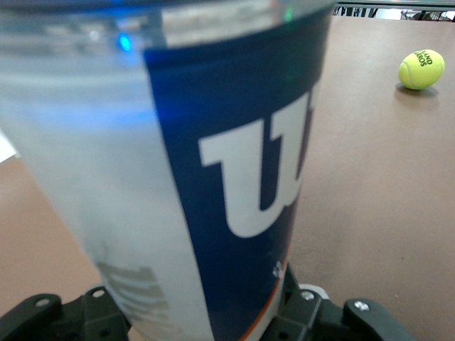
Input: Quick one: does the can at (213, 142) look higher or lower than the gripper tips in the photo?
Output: higher
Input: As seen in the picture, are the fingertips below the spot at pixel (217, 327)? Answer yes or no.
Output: no
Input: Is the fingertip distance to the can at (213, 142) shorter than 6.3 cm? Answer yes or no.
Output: no
